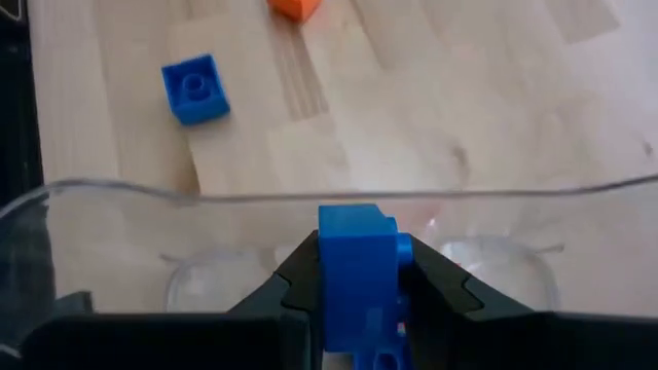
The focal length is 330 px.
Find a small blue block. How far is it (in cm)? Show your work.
Location: (192, 82)
Edges: (186, 61), (204, 120)
Size in pixels = √((204 - 186)² + (120 - 61)²) = 62 px
True size ≈ 3.7 cm
Distance from the camera = focal length · true size / size in pixels = 330 · 3.7 / 62 = 19.7 cm
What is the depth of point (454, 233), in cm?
20.6
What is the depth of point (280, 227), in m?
0.20
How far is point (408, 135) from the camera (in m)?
0.22
